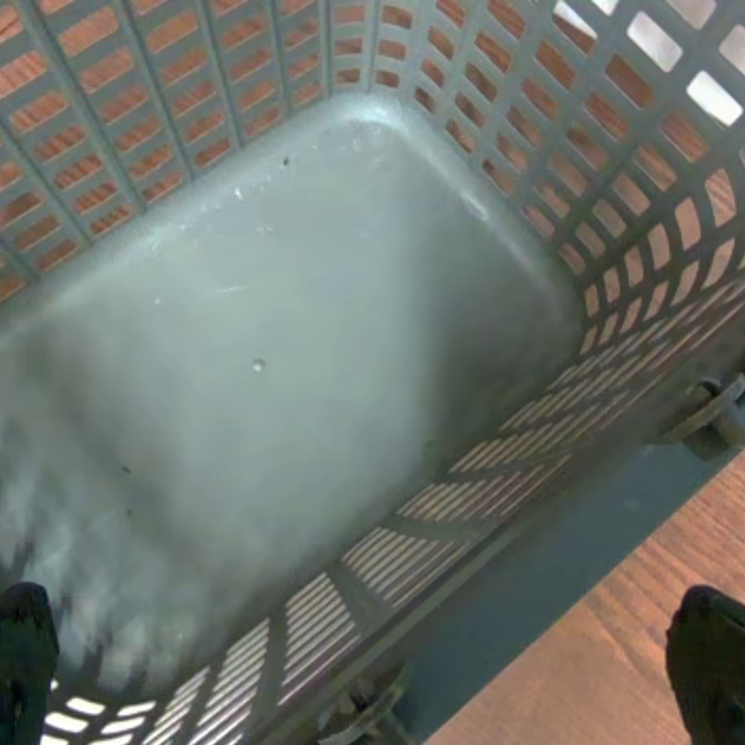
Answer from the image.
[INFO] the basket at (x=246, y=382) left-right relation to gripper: left
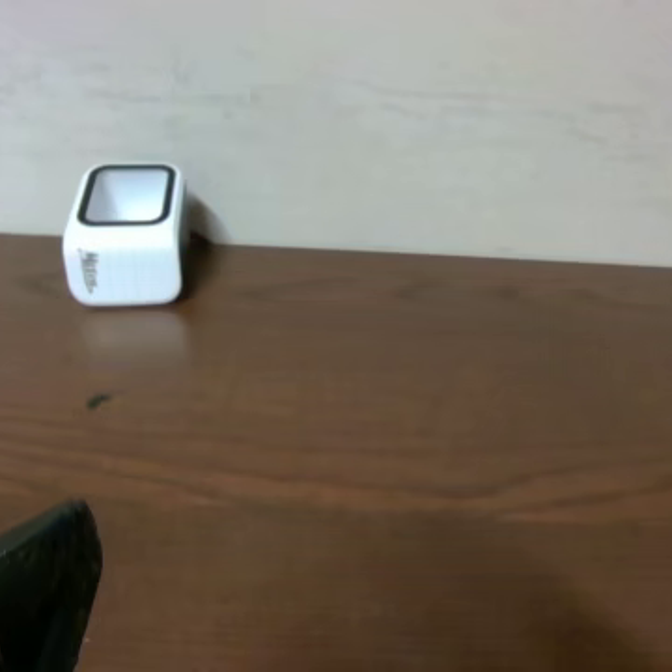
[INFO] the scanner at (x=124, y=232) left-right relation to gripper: left
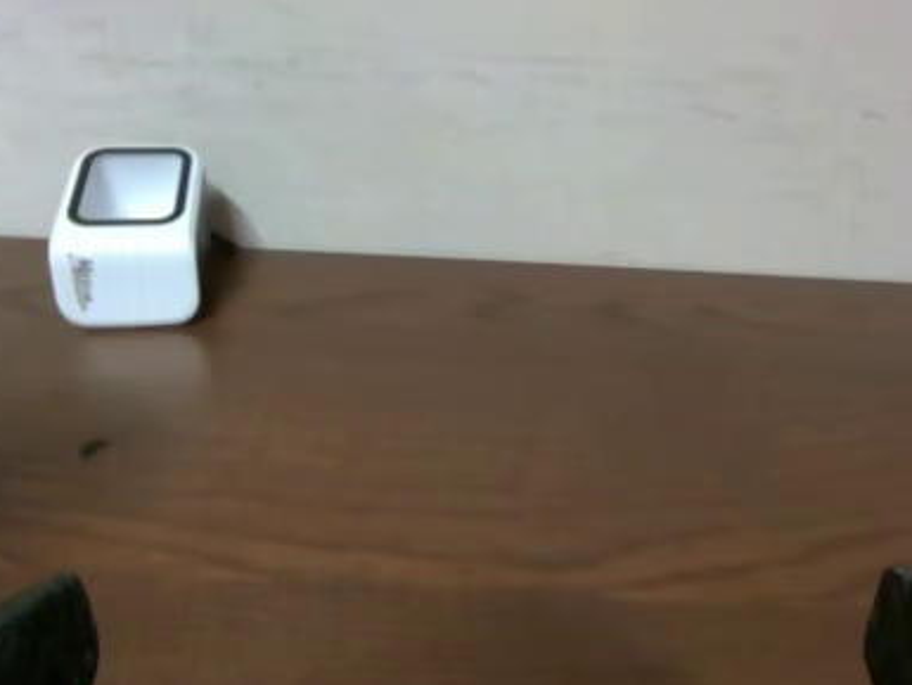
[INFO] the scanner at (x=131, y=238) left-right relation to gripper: left
